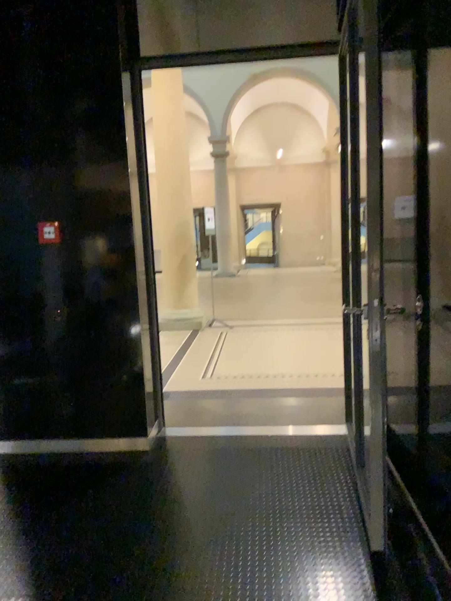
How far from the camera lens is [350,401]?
3.31 m

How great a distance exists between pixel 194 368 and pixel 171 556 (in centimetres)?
270

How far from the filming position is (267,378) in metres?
4.61

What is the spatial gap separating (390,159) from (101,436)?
248 cm

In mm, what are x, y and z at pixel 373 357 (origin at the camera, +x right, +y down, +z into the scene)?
(606, 256, 2035)

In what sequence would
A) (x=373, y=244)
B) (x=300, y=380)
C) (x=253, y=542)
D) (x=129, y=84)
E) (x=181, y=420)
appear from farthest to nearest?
(x=300, y=380) > (x=181, y=420) > (x=129, y=84) > (x=253, y=542) > (x=373, y=244)

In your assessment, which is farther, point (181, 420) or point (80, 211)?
point (181, 420)

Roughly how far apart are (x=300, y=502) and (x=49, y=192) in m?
2.34

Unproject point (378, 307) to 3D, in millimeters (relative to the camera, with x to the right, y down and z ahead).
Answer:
(620, 55, 2018)

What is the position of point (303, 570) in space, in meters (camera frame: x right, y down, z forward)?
(0.34, 1.18, 2.14)

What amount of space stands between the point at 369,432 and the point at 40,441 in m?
2.28

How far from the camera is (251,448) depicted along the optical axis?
3.26 metres

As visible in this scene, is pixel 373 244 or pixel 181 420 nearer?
pixel 373 244

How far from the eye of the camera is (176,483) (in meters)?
2.88

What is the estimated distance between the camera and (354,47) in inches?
99.9

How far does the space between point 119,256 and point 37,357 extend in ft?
2.89

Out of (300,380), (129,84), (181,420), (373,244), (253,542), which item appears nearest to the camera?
(373,244)

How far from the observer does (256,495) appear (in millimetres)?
2721

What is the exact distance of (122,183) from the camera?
10.3 feet

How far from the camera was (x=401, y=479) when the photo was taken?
269 centimetres

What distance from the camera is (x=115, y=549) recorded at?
235 cm

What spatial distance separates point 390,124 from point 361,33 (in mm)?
478
